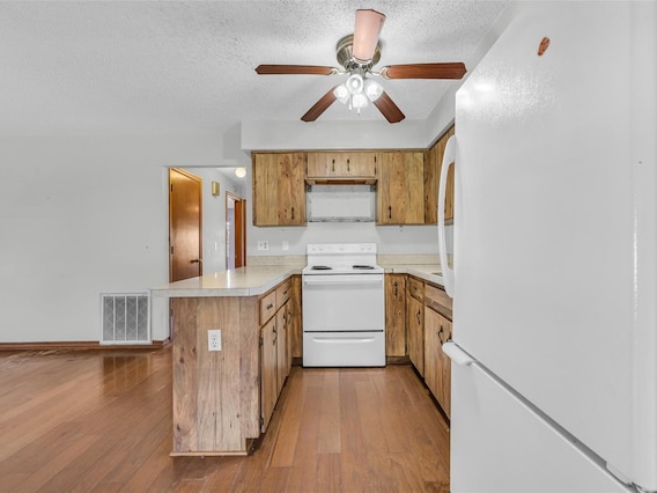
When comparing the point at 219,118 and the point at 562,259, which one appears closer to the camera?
the point at 562,259

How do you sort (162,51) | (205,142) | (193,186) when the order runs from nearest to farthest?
(162,51) < (205,142) < (193,186)

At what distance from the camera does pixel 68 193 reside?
12.6 ft

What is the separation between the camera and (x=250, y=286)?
176 centimetres

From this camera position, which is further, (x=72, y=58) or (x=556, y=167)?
(x=72, y=58)

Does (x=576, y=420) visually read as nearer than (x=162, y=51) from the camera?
Yes

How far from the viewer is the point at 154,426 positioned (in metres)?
2.15

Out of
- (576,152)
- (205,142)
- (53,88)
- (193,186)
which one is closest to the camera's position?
(576,152)

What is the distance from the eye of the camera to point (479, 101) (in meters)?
0.87

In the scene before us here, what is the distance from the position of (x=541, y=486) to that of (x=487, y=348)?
0.94 feet

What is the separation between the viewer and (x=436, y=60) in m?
2.32

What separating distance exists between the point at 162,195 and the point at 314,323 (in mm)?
2294

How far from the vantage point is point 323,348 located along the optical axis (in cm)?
308

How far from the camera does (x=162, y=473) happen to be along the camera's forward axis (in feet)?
5.54

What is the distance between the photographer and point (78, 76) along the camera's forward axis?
8.46 feet

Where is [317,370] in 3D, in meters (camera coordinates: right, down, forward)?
(-0.10, 1.12, 3.03)

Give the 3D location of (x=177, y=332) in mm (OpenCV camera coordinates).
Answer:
(-788, 451, 1776)

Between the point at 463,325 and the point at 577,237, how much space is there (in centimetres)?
54

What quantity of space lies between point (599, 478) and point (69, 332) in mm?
4693

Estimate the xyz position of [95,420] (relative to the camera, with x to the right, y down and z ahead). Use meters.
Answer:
(-1.52, 1.13, 2.22)

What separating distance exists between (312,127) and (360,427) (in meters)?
2.71

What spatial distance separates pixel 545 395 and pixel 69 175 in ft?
15.6

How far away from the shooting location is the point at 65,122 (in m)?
3.47
